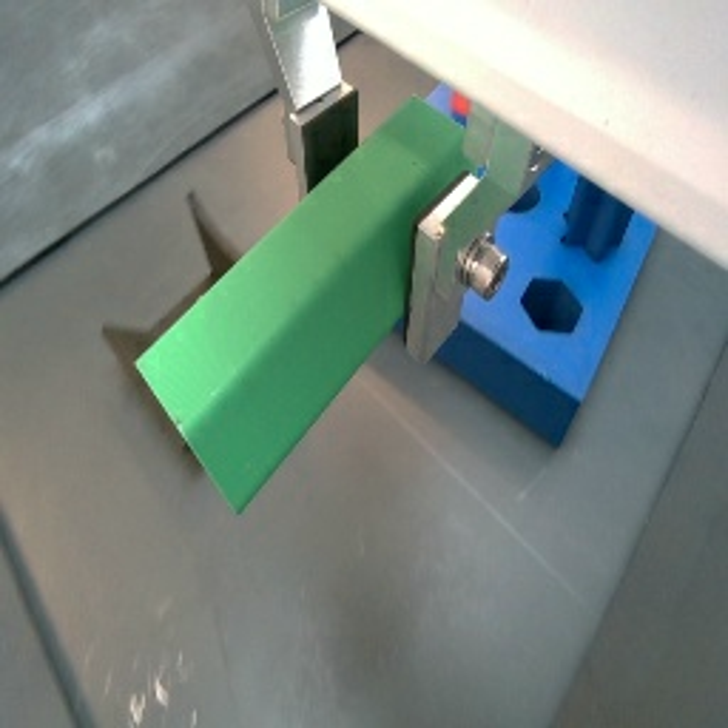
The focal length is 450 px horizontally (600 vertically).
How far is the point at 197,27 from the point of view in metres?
0.517

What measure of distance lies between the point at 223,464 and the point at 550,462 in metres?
0.280

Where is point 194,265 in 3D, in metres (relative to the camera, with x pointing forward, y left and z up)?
(0.432, 0.157, 0.072)

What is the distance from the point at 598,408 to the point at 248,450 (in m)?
0.315

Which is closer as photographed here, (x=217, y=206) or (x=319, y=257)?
(x=319, y=257)

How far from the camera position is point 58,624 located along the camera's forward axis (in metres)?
0.290

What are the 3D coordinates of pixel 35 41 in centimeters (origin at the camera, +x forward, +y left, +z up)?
(44.6, 32.5, 24.6)

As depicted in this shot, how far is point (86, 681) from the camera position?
10.79 inches

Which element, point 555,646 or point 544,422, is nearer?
point 555,646

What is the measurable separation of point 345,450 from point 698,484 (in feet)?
0.770

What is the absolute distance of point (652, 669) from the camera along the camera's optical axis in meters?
0.229

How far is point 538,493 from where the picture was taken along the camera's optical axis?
1.017 feet

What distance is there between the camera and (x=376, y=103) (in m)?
0.540

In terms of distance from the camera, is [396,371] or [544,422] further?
[396,371]

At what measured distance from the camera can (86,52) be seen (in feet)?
1.528

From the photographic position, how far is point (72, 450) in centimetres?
34.8

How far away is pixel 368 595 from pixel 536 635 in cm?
10.5

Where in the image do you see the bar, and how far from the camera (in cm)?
(308,285), 10.5 cm
